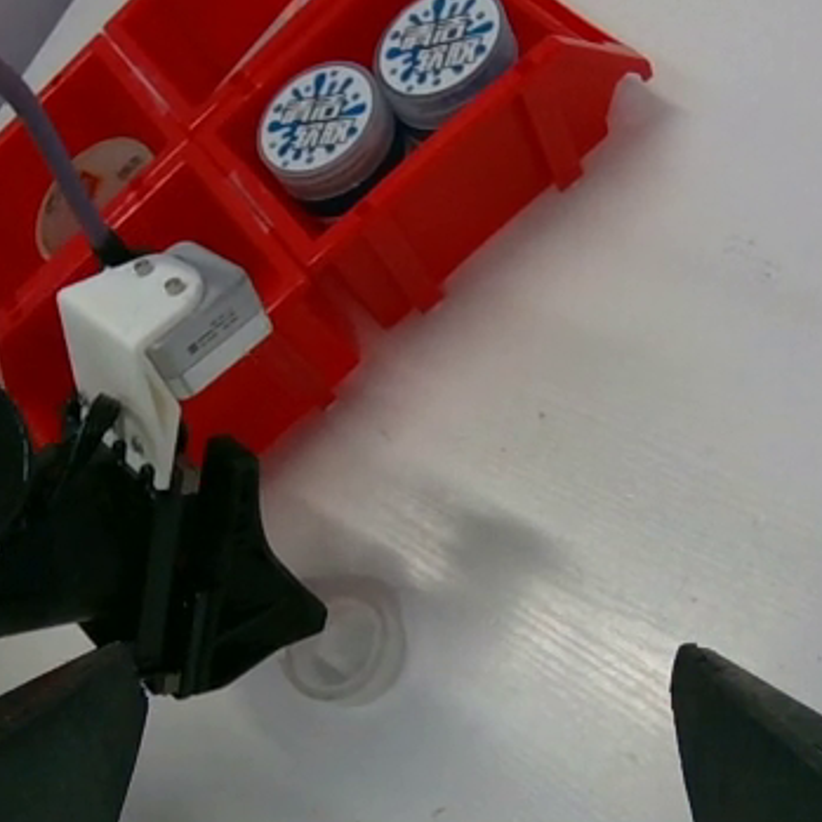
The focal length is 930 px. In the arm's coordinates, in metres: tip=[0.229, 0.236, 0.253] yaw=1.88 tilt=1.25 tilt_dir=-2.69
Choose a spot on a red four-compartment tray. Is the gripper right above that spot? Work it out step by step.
Red four-compartment tray: at (166, 90)
Where the gripper would land: (670, 796)
Gap right in the picture ≈ -0.207 m
Gap up in the picture ≈ 0.344 m
Picture right, in the arm's axes = (cos(yaw), sin(yaw)) = (cos(1.88), sin(1.88)) = (-0.304, 0.953)
Picture up, in the arm's axes = (-sin(yaw), cos(yaw)) = (-0.953, -0.304)
Move = gap right × picture right + gap up × picture up = -0.207 × (-0.304, 0.953) + 0.344 × (-0.953, -0.304) = (-0.265, -0.302) m
Goal = tip + move = (0.229, 0.236) + (-0.265, -0.302) = (-0.036, -0.066) m
Length of the move = √((-0.265)² + (-0.302)²) = 0.402 m
Lined up (within 0.02 m)? 0.402 ≥ 0.02, so no
